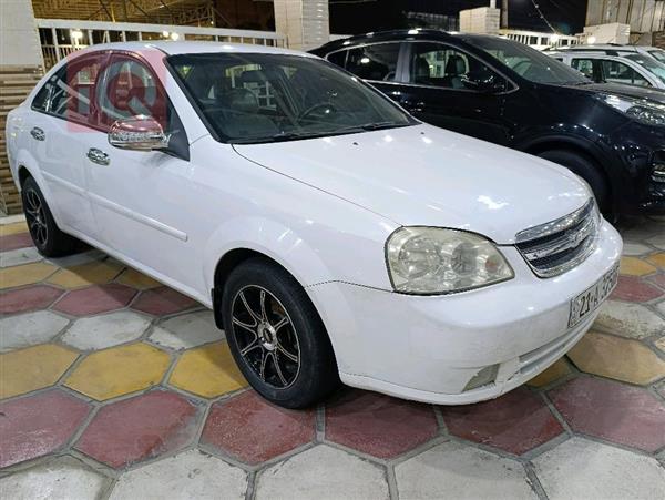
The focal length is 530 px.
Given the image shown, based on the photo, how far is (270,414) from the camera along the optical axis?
208 centimetres

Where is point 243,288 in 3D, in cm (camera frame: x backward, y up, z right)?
(-204, -15, -34)

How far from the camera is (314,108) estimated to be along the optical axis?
2592 millimetres

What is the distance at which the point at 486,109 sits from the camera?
415 cm

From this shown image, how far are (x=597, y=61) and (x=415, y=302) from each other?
6.68 meters

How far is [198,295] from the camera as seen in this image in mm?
2342

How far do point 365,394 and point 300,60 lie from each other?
1822mm

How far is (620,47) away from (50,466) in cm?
811

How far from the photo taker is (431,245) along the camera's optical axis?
1622 mm

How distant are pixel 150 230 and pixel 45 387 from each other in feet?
2.66

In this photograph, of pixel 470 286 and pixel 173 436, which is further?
pixel 173 436

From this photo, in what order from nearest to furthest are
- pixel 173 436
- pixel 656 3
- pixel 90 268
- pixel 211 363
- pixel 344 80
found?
1. pixel 173 436
2. pixel 211 363
3. pixel 344 80
4. pixel 90 268
5. pixel 656 3

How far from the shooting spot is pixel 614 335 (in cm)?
262

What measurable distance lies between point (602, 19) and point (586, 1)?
82cm

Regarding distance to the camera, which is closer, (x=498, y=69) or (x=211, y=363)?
(x=211, y=363)

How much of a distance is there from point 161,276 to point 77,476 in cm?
100

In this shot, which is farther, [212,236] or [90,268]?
[90,268]

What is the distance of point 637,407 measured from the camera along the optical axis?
6.82ft

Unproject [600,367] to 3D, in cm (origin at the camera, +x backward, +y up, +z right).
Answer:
(-236, -52, 119)

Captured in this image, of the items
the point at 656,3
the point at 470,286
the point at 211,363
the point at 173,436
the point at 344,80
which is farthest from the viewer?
the point at 656,3

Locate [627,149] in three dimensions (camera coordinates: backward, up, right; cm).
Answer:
(-361, 69, 201)

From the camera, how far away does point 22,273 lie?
357 centimetres

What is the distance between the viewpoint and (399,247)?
5.27ft
